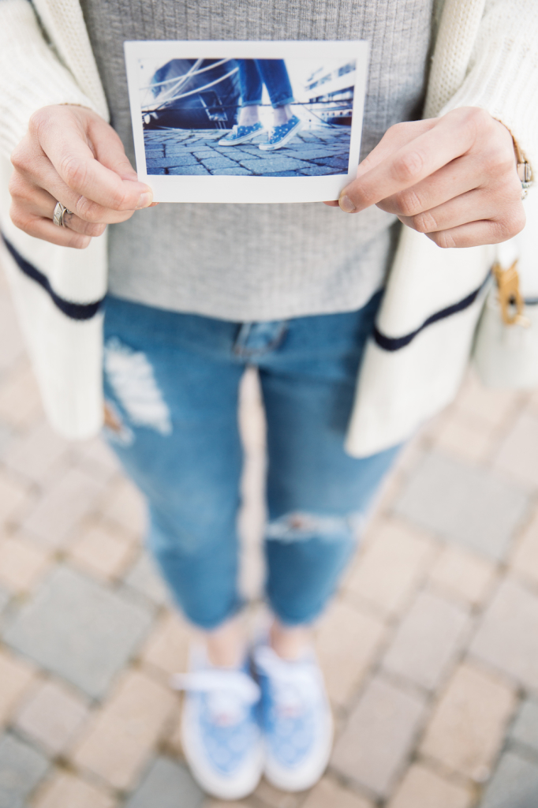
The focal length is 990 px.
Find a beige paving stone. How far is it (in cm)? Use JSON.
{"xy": [469, 722], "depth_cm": 117.6}
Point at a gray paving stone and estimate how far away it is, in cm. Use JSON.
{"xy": [463, 504], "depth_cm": 137.2}
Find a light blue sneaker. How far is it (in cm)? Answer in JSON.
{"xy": [221, 727], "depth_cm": 114.8}
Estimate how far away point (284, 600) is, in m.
1.124
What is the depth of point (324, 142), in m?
0.718
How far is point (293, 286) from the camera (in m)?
0.825
